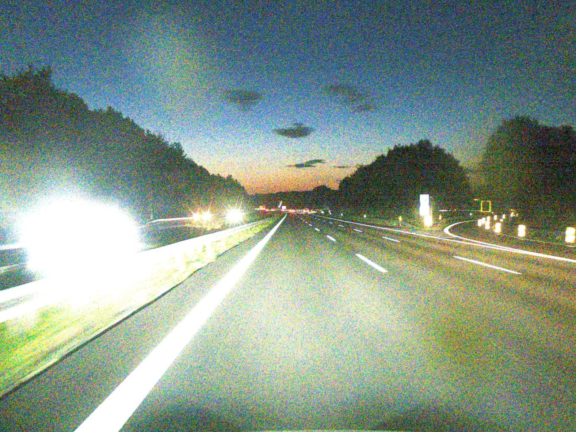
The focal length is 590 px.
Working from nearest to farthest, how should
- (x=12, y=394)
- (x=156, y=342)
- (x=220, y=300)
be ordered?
(x=12, y=394) < (x=156, y=342) < (x=220, y=300)

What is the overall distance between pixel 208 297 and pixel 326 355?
4403 mm

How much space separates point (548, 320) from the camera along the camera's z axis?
860 cm

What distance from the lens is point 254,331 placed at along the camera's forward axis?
25.3 ft

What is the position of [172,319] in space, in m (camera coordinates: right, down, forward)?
(-1.62, 1.38, 8.30)

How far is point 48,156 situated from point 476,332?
6358 centimetres

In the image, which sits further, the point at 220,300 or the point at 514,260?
the point at 514,260

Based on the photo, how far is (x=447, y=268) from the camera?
16382mm

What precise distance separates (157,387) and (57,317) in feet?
11.0

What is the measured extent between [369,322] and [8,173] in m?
53.4

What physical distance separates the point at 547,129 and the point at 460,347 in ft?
239

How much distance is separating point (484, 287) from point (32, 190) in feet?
185

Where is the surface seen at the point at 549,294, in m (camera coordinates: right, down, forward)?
(5.17, 1.49, 11.52)

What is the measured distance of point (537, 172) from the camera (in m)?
58.8

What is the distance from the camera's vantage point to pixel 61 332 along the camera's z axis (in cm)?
751

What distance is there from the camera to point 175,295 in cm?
1070

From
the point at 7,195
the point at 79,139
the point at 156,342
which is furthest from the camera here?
the point at 79,139

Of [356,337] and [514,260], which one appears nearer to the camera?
[356,337]

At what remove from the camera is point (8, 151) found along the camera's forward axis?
54.7 metres

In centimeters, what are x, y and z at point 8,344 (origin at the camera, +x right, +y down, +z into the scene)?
(-295, 129, 632)

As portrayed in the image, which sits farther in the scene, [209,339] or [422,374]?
[209,339]

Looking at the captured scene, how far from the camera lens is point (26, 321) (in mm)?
7140

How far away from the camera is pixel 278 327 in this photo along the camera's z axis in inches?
310
